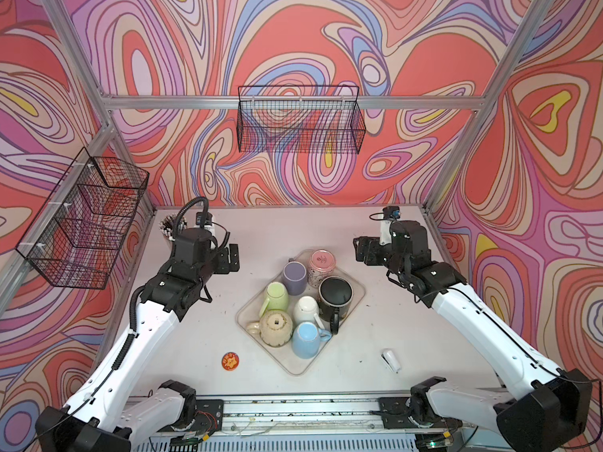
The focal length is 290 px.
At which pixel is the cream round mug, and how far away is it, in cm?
(275, 327), 81.2 cm
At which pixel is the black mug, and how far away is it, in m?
(335, 301), 0.825 m
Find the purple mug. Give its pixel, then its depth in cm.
(294, 273), 92.9 cm
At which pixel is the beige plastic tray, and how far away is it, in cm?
(296, 311), 85.3 cm
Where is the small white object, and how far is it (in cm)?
(390, 359), 81.6 cm
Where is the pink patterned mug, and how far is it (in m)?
(322, 262), 0.919 m
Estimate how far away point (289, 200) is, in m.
1.25
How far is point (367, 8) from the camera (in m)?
0.76
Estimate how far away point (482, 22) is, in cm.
77.7
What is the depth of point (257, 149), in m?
1.07
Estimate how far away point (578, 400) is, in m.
0.40
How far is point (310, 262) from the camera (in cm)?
91.3
